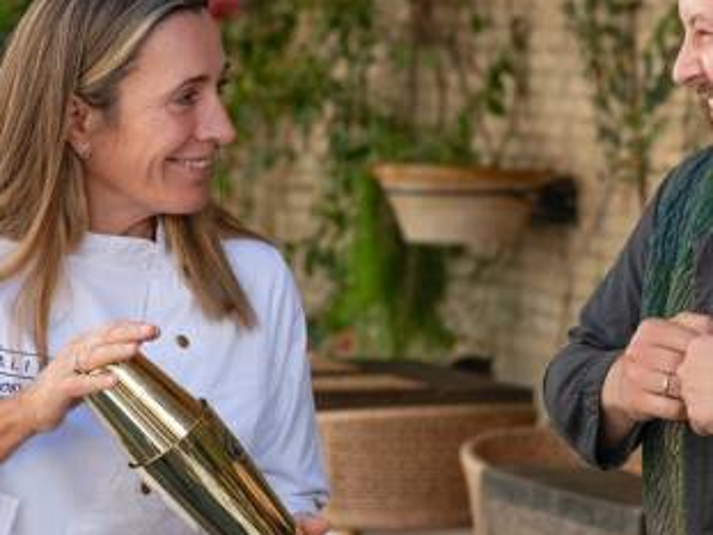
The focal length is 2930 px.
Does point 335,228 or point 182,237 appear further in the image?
point 335,228

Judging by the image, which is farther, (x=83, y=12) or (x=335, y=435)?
(x=335, y=435)

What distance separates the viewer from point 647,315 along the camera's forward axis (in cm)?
347

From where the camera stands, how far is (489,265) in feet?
34.0

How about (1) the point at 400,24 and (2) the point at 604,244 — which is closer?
(2) the point at 604,244

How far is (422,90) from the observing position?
11065mm

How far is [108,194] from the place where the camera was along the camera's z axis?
345 centimetres

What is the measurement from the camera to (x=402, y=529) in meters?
6.51

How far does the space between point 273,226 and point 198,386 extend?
28.4 ft

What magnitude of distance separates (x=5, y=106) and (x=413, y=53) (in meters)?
7.62

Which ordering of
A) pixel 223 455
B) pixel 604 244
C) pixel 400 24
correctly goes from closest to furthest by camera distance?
pixel 223 455 < pixel 604 244 < pixel 400 24

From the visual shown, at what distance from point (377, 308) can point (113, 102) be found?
7.28m

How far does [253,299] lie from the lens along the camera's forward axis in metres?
3.51

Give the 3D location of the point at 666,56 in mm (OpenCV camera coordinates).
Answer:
(942, -643, 8899)

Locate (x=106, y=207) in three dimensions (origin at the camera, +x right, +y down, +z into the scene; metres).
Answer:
(-0.29, -0.07, 3.46)

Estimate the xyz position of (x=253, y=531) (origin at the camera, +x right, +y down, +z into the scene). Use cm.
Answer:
(-11, 28, 310)

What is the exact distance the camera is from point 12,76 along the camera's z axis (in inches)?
135

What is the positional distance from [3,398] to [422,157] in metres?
7.30

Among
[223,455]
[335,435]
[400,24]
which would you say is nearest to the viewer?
[223,455]

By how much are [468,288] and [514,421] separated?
12.9ft

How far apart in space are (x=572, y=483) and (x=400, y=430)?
1038mm

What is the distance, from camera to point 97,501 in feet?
10.9

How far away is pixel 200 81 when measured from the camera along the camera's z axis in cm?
341
